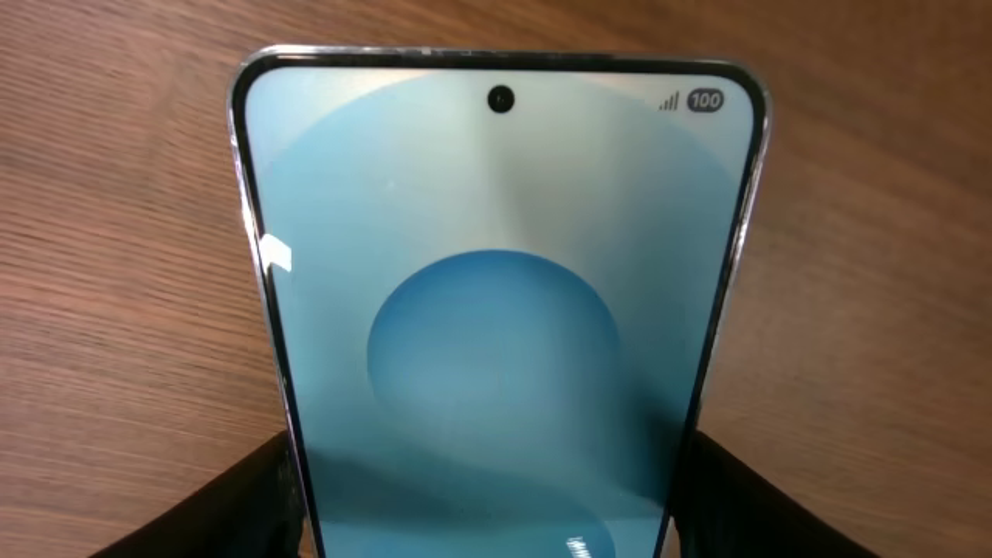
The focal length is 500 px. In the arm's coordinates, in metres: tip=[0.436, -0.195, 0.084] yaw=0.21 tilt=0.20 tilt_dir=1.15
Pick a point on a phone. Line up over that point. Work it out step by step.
Phone: pixel (498, 196)
Where the gripper would land: (491, 458)
Gap right in the image ≈ -0.002 m
Gap up in the image ≈ 0.050 m
Image right, in the arm's axes = (cos(yaw), sin(yaw)) = (cos(0.21), sin(0.21)) = (0.978, 0.208)
Image up, in the arm's axes = (-sin(yaw), cos(yaw)) = (-0.208, 0.978)
Move = gap right × image right + gap up × image up = -0.002 × (0.978, 0.208) + 0.050 × (-0.208, 0.978) = (-0.012, 0.048) m
Target = tip + move = (0.436, -0.195) + (-0.012, 0.048) = (0.424, -0.147) m
Length of the move = √((-0.012)² + 0.048²) = 0.049 m
Lined up before moving (within 0.02 m)? 0.049 ≥ 0.02, so no
